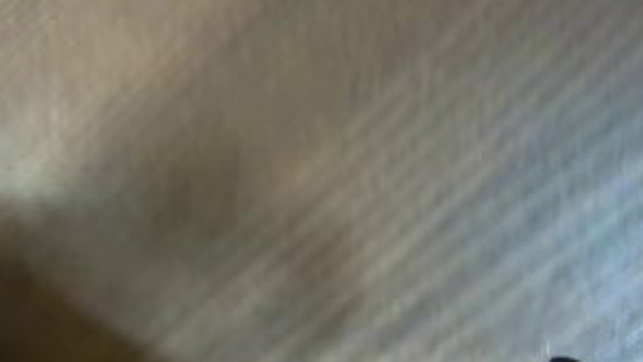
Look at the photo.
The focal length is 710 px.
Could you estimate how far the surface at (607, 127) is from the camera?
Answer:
about 5.2 inches
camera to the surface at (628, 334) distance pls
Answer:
about 5.4 inches
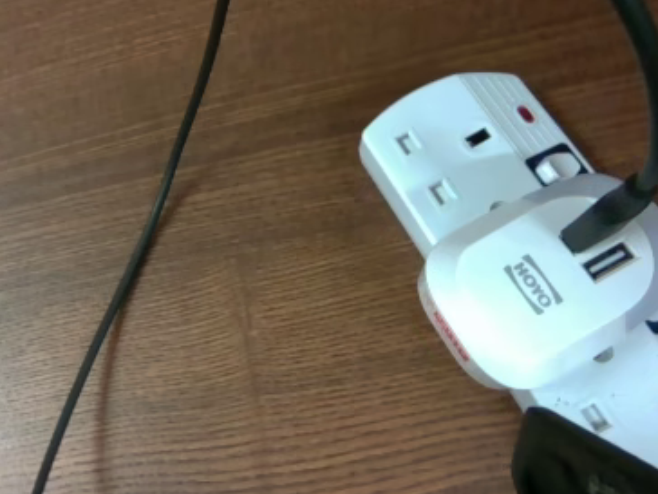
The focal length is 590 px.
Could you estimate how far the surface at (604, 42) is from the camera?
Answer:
about 10.1 inches
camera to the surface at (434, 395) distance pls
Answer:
about 8.9 inches
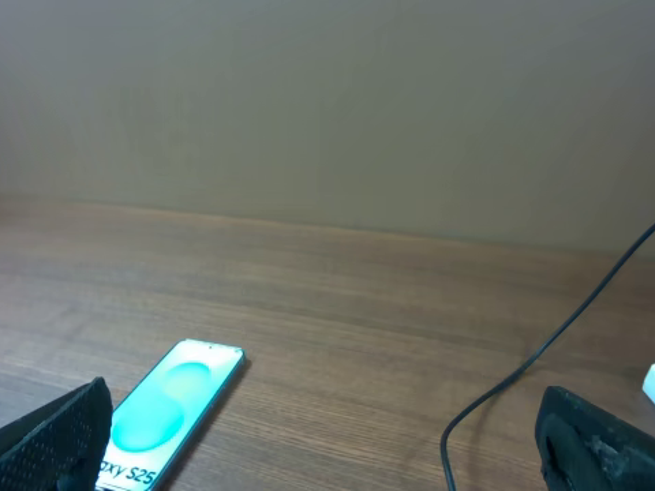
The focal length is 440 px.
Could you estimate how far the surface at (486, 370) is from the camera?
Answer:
about 14.8 inches
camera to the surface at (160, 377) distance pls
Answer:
about 14.2 inches
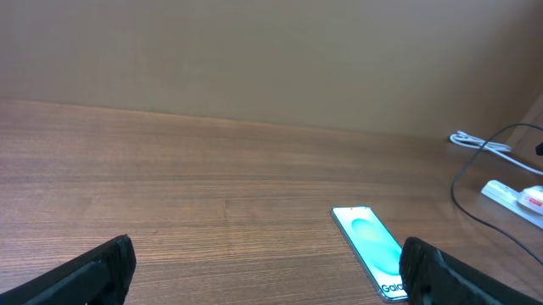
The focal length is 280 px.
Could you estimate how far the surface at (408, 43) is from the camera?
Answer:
about 25.2 inches
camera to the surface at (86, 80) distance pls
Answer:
about 20.6 inches
